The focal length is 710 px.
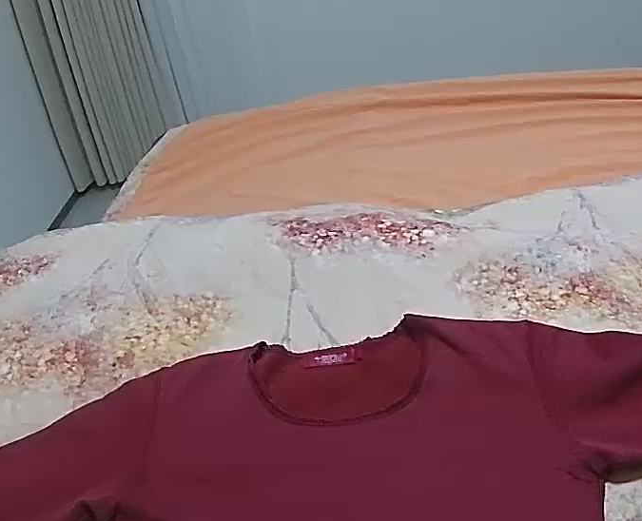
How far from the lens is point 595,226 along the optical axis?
80.7 centimetres

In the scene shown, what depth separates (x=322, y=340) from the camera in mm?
714

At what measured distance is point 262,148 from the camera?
1.465 meters

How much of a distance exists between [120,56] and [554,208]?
2221mm

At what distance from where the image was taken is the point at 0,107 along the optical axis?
2396mm

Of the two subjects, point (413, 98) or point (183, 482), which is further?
point (413, 98)

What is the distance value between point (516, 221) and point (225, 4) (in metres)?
2.112

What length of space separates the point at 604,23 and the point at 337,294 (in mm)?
2290

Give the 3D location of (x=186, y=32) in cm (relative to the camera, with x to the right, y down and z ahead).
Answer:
(-53.3, -90.0, 265.4)

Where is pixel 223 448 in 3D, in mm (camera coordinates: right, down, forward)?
(-88, 163, 613)

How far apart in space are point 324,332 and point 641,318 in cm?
32.1

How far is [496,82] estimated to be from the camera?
1.550 meters

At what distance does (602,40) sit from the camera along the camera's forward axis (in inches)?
101.16

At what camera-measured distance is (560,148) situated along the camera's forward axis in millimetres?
1238

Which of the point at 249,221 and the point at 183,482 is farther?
the point at 249,221

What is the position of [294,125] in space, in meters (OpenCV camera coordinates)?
(-0.063, -0.298, 1.541)

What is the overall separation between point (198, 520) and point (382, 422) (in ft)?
0.597

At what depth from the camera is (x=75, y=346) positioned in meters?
0.757

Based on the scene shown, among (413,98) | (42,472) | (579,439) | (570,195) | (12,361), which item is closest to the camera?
(579,439)

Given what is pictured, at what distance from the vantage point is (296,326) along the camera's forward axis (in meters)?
0.740

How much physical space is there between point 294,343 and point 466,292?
18.5 cm

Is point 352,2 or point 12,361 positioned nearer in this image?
point 12,361

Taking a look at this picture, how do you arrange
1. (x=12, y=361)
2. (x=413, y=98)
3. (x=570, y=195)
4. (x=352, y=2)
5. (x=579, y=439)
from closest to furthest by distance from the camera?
(x=579, y=439) < (x=12, y=361) < (x=570, y=195) < (x=413, y=98) < (x=352, y=2)
